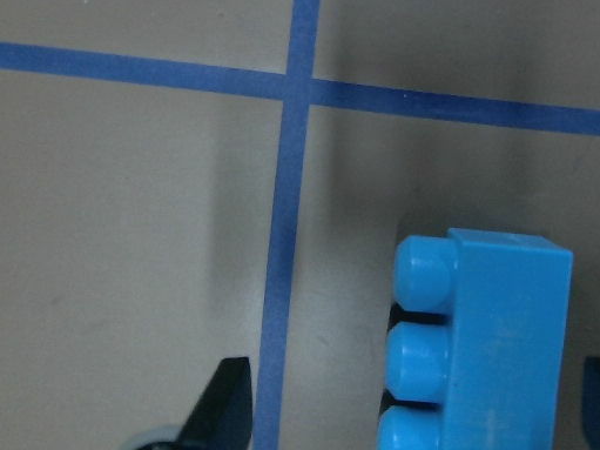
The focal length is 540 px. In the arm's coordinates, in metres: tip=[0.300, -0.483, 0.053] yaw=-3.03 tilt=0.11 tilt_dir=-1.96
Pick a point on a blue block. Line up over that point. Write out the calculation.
Blue block: pixel (486, 367)
Where the gripper would land: (411, 334)
Gap right in the image ~ 0.024 m
Gap up in the image ~ -0.009 m
Image right, in the arm's axes = (cos(yaw), sin(yaw)) = (cos(-3.03), sin(-3.03)) = (-0.994, -0.111)
Image up, in the arm's axes = (-sin(yaw), cos(yaw)) = (0.111, -0.994)
Move = gap right * image right + gap up * image up = 0.024 * (-0.994, -0.111) + (-0.009) * (0.111, -0.994) = (-0.025, 0.006) m
Target = tip + move = (0.300, -0.483) + (-0.025, 0.006) = (0.275, -0.477) m
Distance to move = sqrt((-0.025)**2 + 0.006**2) = 0.026 m
Already lined up (within 0.02 m)? 0.026 >= 0.02, so no
